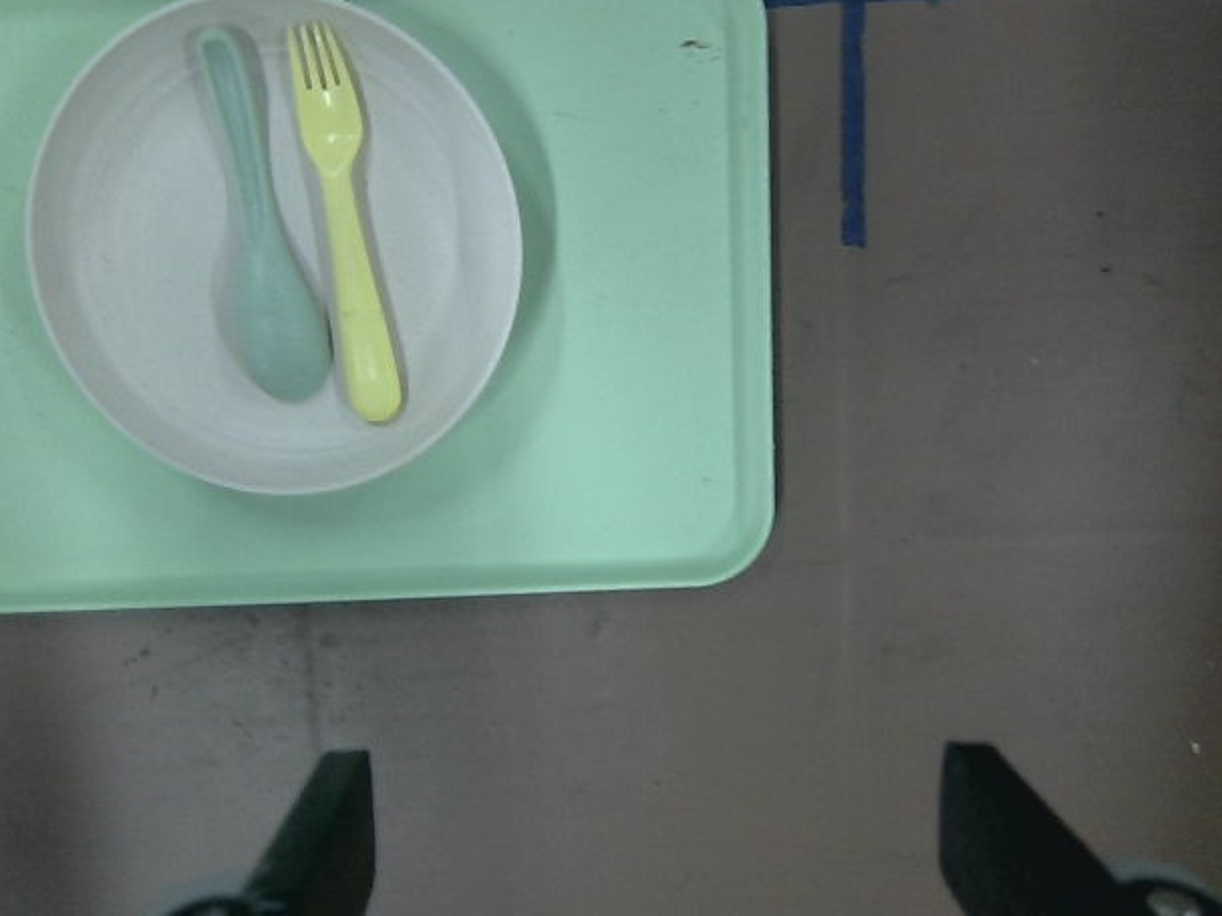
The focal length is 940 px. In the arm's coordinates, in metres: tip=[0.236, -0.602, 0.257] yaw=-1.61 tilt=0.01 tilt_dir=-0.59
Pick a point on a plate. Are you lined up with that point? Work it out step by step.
Plate: at (131, 220)
Spot straight below the gripper: (610, 509)
Offset right in the picture ≈ -0.197 m
Offset up in the picture ≈ 0.131 m
Picture right, in the arm's axes = (cos(yaw), sin(yaw)) = (cos(-1.61), sin(-1.61)) = (-0.039, -0.999)
Picture up, in the arm's axes = (-sin(yaw), cos(yaw)) = (0.999, -0.039)
Move = offset right * picture right + offset up * picture up = -0.197 * (-0.039, -0.999) + 0.131 * (0.999, -0.039) = (0.139, 0.192) m
Goal = tip + move = (0.236, -0.602) + (0.139, 0.192) = (0.375, -0.410) m
Length of the move = sqrt(0.139^2 + 0.192^2) = 0.237 m
Lined up (within 0.02 m)? 0.237 >= 0.02, so no
